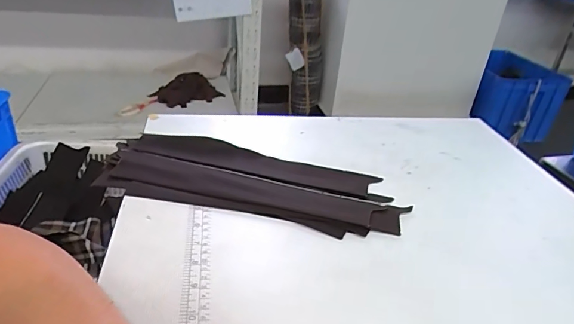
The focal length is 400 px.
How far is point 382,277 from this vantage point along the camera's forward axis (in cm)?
35.0

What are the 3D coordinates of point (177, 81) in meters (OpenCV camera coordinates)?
(-0.563, -0.413, 2.075)

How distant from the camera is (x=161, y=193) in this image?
0.43m

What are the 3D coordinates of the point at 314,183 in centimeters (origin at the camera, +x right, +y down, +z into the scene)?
(3.2, 2.4, 45.9)

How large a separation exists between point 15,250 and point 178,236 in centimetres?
13.4

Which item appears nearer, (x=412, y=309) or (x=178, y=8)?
(x=412, y=309)

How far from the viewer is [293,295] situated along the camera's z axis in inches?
12.96

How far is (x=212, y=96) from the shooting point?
6.433 ft

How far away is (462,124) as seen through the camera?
2.034ft

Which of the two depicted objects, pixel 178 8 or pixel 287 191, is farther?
pixel 178 8

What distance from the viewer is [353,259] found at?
0.37 m

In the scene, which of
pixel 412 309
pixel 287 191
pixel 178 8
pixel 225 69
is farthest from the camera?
pixel 225 69

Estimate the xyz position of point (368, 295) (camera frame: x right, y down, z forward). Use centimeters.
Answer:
(6.7, 10.9, 33.0)

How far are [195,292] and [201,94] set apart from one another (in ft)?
5.81

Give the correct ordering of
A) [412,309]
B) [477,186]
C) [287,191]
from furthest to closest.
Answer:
[477,186] → [287,191] → [412,309]

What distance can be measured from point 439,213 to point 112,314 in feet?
1.09

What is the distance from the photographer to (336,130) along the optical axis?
1.985 feet

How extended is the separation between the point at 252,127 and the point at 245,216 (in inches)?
8.08

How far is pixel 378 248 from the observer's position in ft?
1.25

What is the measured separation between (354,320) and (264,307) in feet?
0.23

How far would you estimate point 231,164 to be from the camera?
0.48 m

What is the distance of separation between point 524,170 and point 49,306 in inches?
20.84

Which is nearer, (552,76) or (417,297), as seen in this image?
(417,297)
